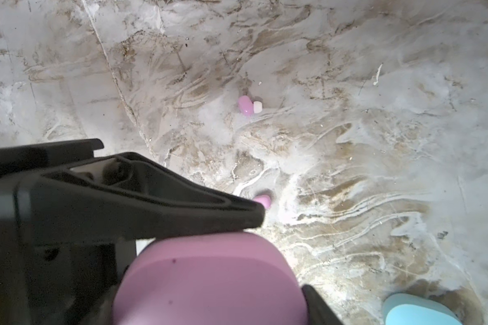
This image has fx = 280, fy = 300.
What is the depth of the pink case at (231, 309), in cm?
8.5
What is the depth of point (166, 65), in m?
0.344
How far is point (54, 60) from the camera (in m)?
0.418
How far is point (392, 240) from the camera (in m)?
0.261
